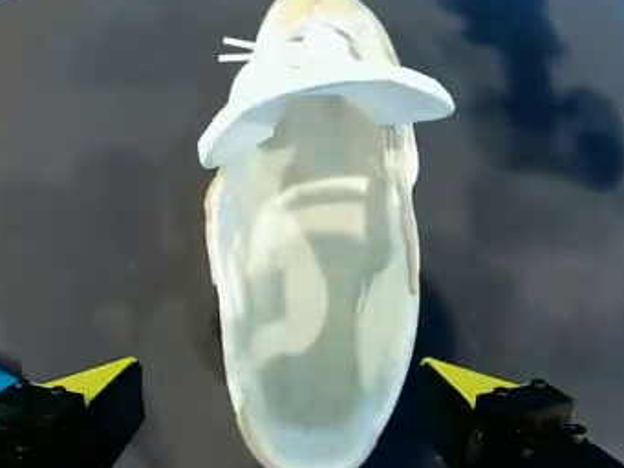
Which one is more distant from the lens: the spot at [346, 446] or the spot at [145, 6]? The spot at [145, 6]
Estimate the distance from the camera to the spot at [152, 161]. Roughly 26.0 centimetres
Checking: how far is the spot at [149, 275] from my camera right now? Roughly 25.0 centimetres
